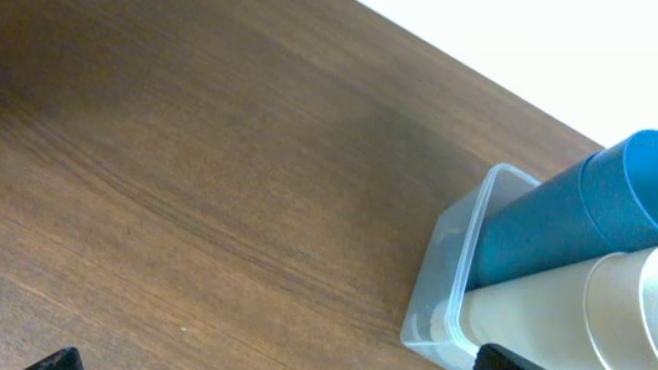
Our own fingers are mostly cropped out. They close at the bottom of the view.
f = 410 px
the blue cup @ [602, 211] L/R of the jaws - right
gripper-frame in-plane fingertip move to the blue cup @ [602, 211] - right: 8.4 in, down: 1.5 in
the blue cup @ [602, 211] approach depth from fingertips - 6.8 in
